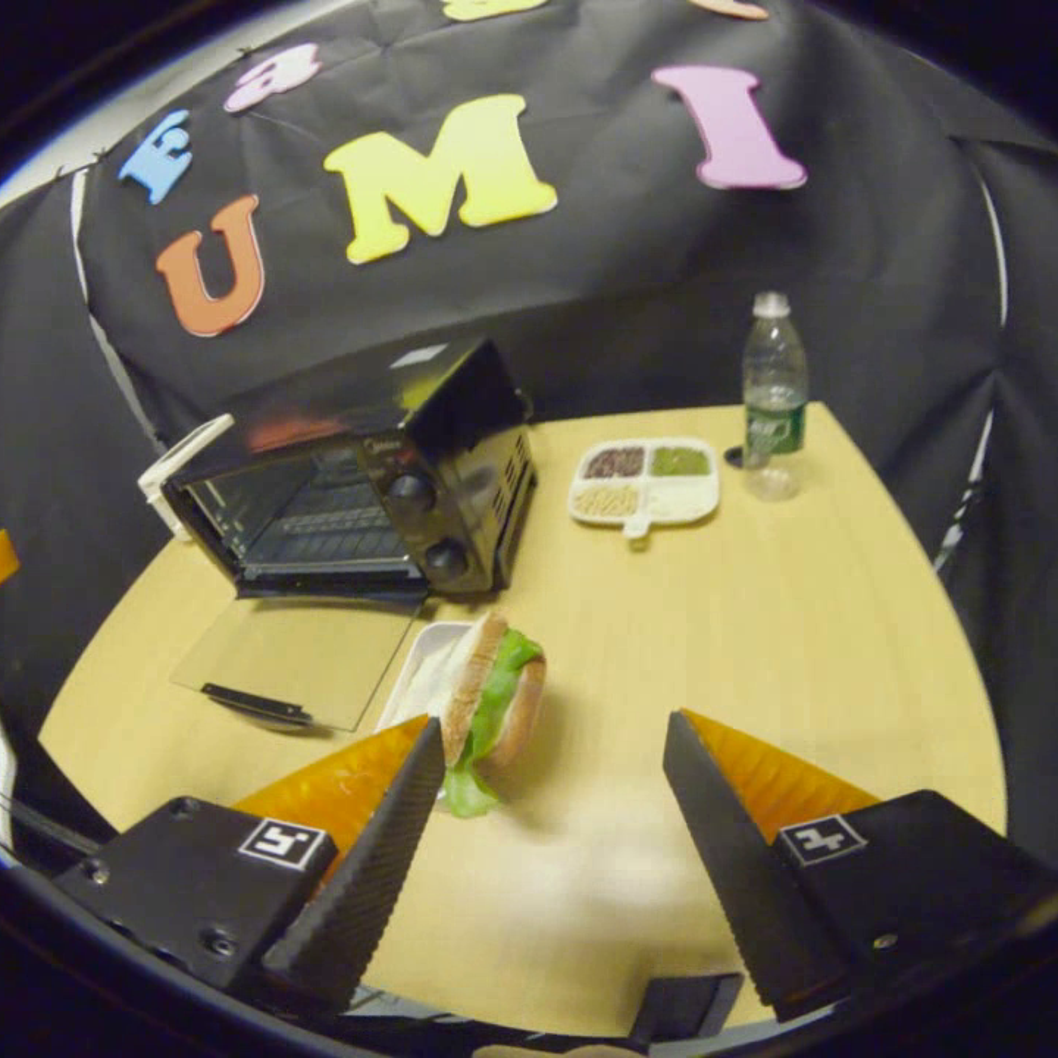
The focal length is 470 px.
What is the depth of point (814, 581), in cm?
34.5
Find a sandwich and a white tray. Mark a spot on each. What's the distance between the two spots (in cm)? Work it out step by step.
Sandwich: pixel (476, 685), depth ~ 21.5 cm
White tray: pixel (679, 497), depth ~ 46.2 cm
Difference across the image ~ 20.9 cm
Depth difference = 46.2 - 21.5 = 24.7 cm
Straight-line distance = sqrt(difference across the image**2 + depth difference**2) = sqrt(20.9**2 + 24.7**2) = 32.4 cm
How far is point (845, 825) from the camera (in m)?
0.065
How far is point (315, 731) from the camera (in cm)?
33.4
